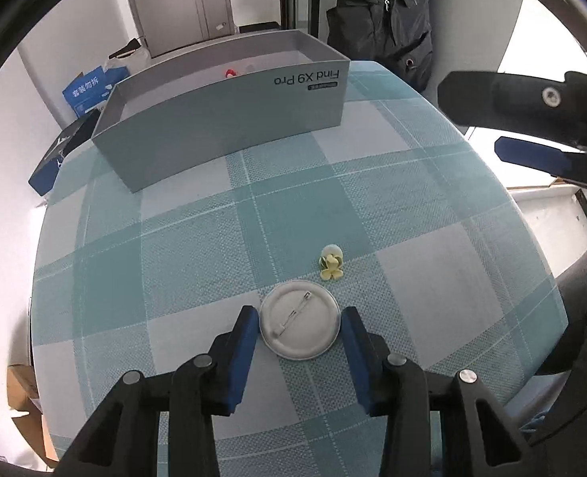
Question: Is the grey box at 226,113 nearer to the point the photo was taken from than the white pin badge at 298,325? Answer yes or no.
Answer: no

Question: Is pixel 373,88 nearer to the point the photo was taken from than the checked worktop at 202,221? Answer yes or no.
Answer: no

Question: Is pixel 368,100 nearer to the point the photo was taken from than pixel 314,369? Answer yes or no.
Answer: no

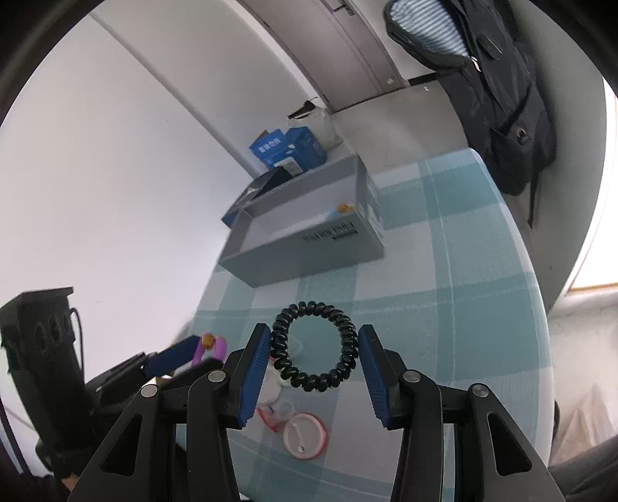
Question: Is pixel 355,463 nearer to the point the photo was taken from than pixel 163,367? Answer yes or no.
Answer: yes

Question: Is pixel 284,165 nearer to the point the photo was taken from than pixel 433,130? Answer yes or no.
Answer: no

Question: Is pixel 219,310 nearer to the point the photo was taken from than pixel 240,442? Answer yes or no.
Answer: no

